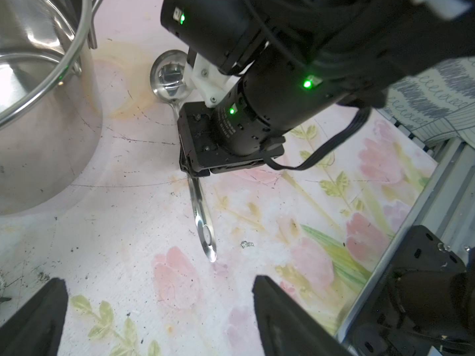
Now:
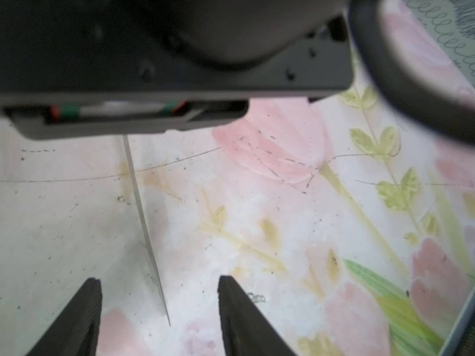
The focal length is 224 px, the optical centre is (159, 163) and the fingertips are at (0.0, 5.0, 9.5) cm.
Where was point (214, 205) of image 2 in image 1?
[221, 196]
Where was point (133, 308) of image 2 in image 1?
[183, 246]
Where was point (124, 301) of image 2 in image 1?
[178, 243]
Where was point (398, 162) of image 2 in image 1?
[333, 168]
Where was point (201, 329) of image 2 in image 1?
[219, 258]
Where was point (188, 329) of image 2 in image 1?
[212, 258]
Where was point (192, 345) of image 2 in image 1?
[215, 266]
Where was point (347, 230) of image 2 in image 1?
[301, 208]
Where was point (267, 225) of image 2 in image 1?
[252, 206]
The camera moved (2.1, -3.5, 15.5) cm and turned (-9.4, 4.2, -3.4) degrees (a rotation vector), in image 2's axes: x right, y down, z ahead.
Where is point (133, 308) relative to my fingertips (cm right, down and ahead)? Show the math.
Same point in image 1: (183, 246)
Lens distortion: small
With the camera's turn undone = (183, 246) rotated by (9.4, -4.2, 3.4) degrees = (162, 207)
Shift in y = 207 - 308 = -101 px
Pixels from centre = 207 - 163 = 44 px
Depth = (focal length × move down - pixels from centre × move ahead) / shift = (224 × (-3.5) - 44 × 15.5) / (-101) = (-784 - 682) / (-101) = -1466 / (-101) = 14.5 cm
Right of the camera ≈ -1.7 cm
Down from the camera ≈ 8.8 cm
Offset = (right, down, depth) - fingertips = (-1.7, 8.8, 14.5) - (0.0, 5.0, 9.5) = (-1.7, 3.8, 5.0) cm
Between the fingers? no
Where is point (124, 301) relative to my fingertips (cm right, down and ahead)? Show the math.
Same point in image 1: (178, 243)
Lens distortion: small
With the camera's turn undone = (178, 243) rotated by (9.4, -4.2, 3.4) degrees = (158, 204)
Shift in y = 204 - 301 = -97 px
Pixels from centre = 204 - 163 = 41 px
Depth = (focal length × move down - pixels from centre × move ahead) / shift = (224 × (-3.5) - 41 × 15.5) / (-97) = (-784 - 635.5) / (-97) = -1419.5 / (-97) = 14.6 cm
Right of the camera ≈ -2.3 cm
Down from the camera ≈ 8.4 cm
Offset = (right, down, depth) - fingertips = (-2.3, 8.4, 14.6) - (0.0, 5.0, 9.5) = (-2.3, 3.4, 5.1) cm
Between the fingers? no
